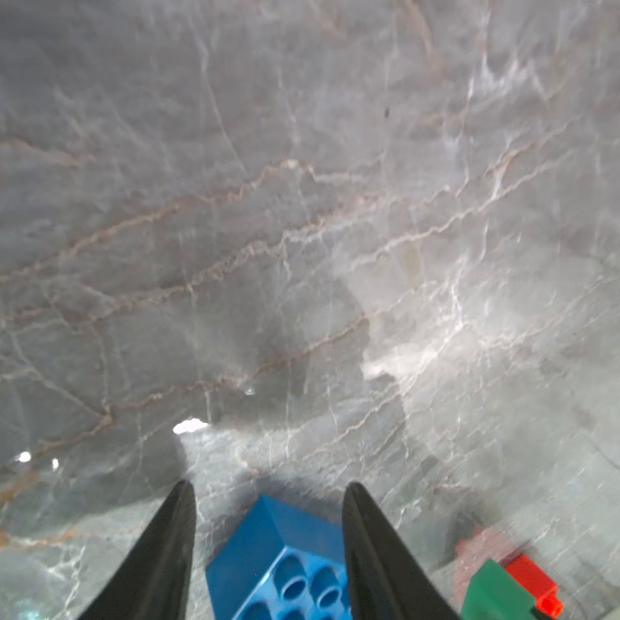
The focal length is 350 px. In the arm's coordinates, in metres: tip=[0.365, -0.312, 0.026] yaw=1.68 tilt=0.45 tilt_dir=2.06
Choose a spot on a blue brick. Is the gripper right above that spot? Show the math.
Blue brick: pixel (278, 569)
Spot straight below the gripper: (245, 467)
Gap right in the image: about 0.003 m
Gap up in the image: about -0.021 m
Image right, in the arm's axes = (cos(yaw), sin(yaw)) = (cos(1.68), sin(1.68)) = (-0.109, 0.994)
Image up, in the arm's axes = (-sin(yaw), cos(yaw)) = (-0.994, -0.109)
Move = gap right * image right + gap up * image up = 0.003 * (-0.109, 0.994) + (-0.021) * (-0.994, -0.109) = (0.021, 0.005) m
New position = tip + move = (0.365, -0.312) + (0.021, 0.005) = (0.386, -0.307) m
Distance to move = sqrt(0.021^2 + 0.005^2) = 0.022 m
Lined up (within 0.02 m)? 0.022 >= 0.02, so no
